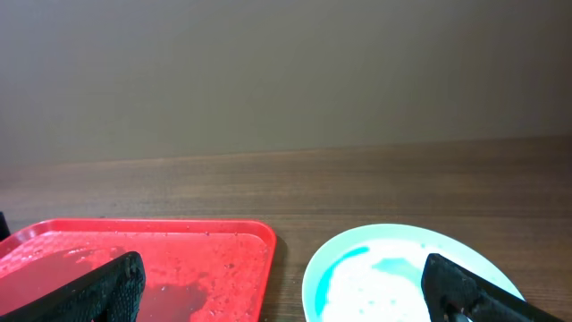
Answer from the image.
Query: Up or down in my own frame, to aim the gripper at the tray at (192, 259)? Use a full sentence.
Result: To aim directly at the tray at (192, 259), the end effector must shift, in its own frame, down.
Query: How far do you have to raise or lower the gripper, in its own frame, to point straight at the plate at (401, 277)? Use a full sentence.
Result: The up/down move of the end effector in its own frame that lines it up with the plate at (401, 277) is 15.9 cm down.
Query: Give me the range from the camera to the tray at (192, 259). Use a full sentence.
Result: The z-distance from the camera to the tray at (192, 259) is 35.6 cm.
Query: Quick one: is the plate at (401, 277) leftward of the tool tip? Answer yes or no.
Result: No
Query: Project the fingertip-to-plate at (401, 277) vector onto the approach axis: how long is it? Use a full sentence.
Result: The along-axis distance from the fingertips to the plate at (401, 277) works out to 14.5 cm.
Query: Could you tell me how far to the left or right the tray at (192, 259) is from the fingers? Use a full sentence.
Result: The TCP must translate sideways to align with the tray at (192, 259), by 11.3 cm left.
